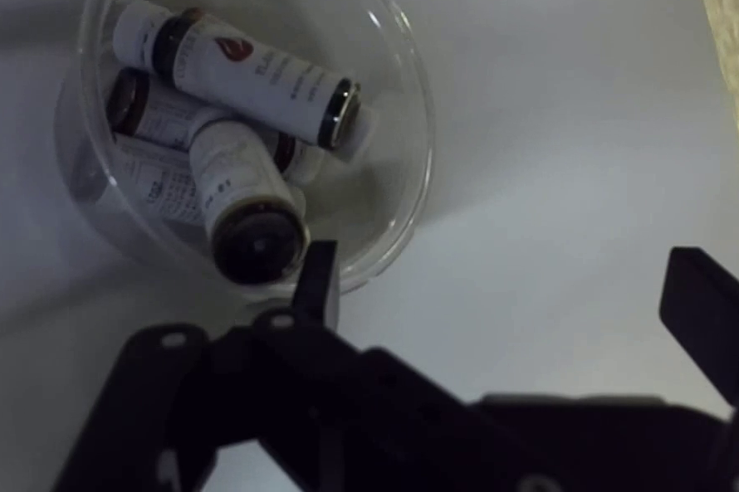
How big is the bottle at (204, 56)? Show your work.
Physical span ≈ 7.8 cm
Edges: (118, 20), (353, 120)
Span in the image = √((353 − 118)² + (120 − 20)²) = 255 px
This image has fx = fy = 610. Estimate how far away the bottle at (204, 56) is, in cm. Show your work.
Depth = focal length × physical span ÷ span in the image = 610 × 7.8 ÷ 255 = 18.7 cm
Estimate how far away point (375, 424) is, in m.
0.084
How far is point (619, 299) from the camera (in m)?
0.436
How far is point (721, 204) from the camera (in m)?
0.596
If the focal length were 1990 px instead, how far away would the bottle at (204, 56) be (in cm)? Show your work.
Depth = focal length × physical span ÷ span in the image = 1990 × 7.8 ÷ 255 = 60.9 cm
